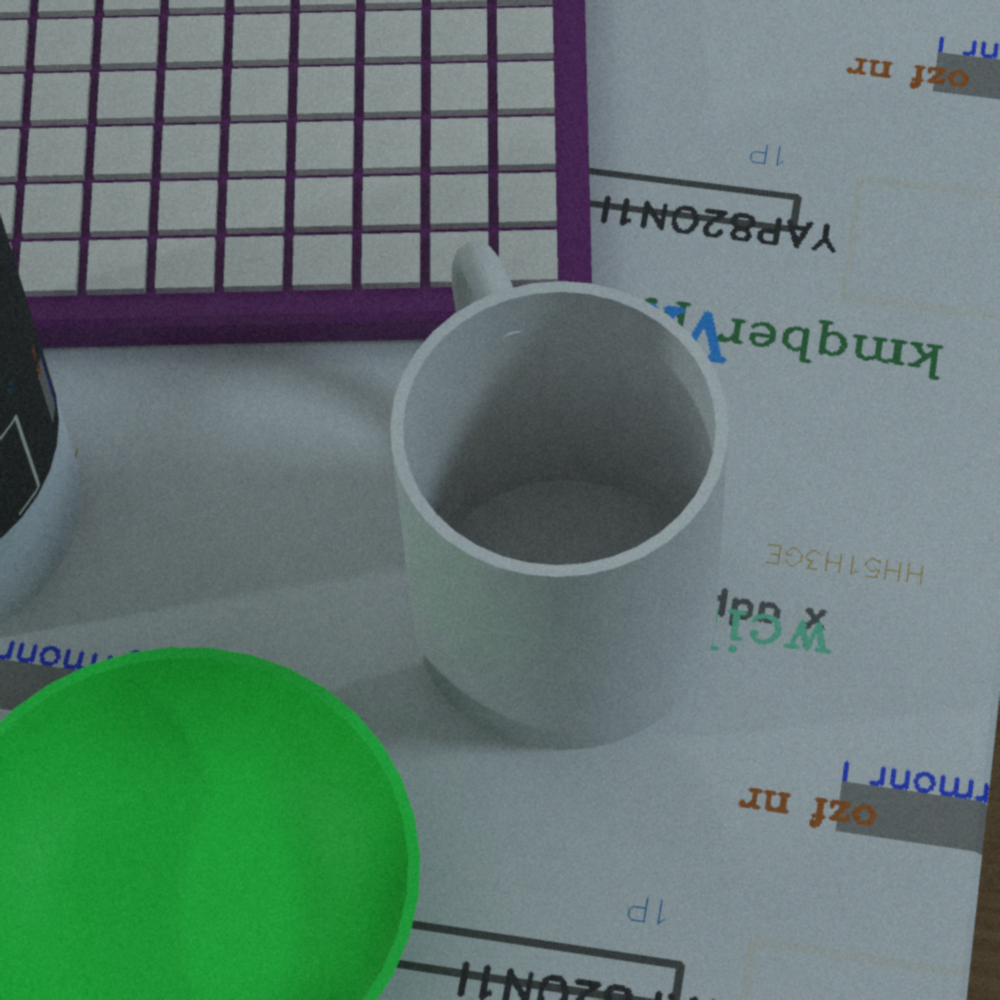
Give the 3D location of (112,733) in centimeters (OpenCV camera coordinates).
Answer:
(-10.0, 6.0, 82.7)

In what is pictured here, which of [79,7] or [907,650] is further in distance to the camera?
[79,7]

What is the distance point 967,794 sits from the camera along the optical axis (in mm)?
828

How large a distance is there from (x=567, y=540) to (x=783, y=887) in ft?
0.367

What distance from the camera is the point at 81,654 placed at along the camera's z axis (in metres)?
0.854

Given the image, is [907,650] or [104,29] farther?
[104,29]

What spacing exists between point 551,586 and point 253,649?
0.421 feet

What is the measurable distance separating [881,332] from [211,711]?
0.216m

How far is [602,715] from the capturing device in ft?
2.693

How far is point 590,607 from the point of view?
0.764m

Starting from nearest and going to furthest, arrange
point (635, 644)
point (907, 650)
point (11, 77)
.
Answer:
1. point (635, 644)
2. point (907, 650)
3. point (11, 77)

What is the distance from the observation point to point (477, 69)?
3.013 feet

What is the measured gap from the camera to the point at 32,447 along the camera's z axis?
0.817 metres

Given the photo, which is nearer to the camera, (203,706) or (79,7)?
(203,706)

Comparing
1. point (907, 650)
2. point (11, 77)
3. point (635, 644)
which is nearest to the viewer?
point (635, 644)

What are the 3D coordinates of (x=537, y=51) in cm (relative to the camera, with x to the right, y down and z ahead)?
(1.1, -12.8, 92.1)

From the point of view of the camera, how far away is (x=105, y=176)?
35.69 inches

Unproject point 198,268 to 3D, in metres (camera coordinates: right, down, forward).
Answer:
(-0.083, -0.064, 0.890)

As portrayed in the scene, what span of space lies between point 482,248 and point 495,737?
0.129 meters

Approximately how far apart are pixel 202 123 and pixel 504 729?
0.672 feet

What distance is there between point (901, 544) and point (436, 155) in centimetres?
17.1

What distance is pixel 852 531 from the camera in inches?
34.04

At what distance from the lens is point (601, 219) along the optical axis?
0.913 meters
